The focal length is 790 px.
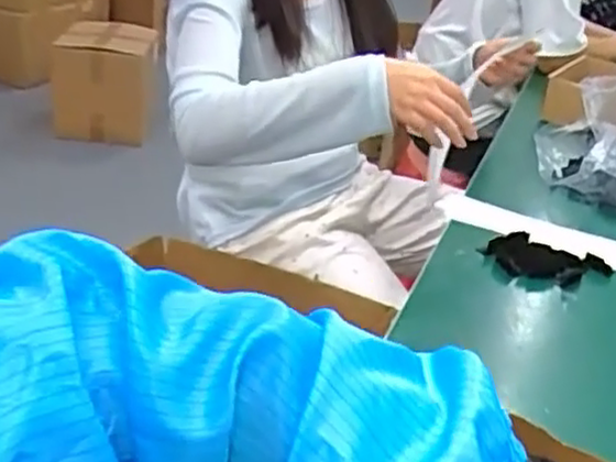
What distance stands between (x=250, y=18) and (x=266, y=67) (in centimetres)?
7.5

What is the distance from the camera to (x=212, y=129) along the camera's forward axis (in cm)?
94.5

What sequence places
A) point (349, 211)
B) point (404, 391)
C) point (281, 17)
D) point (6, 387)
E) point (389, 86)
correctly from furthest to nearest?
point (349, 211) → point (281, 17) → point (389, 86) → point (404, 391) → point (6, 387)

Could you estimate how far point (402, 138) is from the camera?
1811mm

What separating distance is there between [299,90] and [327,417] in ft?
2.020

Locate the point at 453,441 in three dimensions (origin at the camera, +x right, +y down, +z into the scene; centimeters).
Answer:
(5.6, 8.1, 30.2)

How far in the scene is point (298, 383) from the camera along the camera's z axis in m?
0.315

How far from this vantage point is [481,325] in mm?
791

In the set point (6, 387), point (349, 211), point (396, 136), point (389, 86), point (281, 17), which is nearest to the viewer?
point (6, 387)

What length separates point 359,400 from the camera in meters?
0.318

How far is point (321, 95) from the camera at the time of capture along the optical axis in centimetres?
87.3

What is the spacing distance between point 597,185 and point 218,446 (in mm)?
775

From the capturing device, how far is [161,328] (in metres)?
0.312

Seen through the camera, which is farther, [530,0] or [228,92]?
[530,0]

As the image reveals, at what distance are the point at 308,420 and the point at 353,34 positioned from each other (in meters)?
0.937

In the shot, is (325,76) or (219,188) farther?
(219,188)

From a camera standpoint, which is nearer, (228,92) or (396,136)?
(228,92)

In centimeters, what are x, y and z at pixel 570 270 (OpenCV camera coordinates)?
(27.6, 4.1, 81.0)

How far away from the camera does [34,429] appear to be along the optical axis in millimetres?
260

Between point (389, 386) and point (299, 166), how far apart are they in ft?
2.816

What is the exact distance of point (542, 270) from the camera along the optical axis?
2.651ft

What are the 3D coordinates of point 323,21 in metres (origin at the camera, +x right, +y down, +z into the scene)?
(0.023, -0.310, 1.152)

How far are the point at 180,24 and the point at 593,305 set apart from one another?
61.3 centimetres
